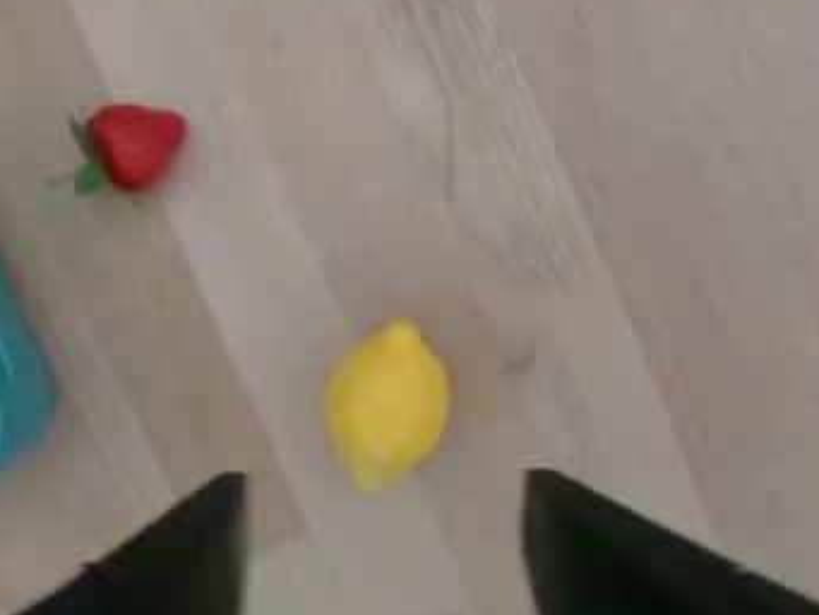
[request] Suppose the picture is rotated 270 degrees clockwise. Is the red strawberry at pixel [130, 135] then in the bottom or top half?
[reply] Bottom
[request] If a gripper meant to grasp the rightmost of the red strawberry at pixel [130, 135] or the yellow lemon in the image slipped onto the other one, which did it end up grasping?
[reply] The red strawberry
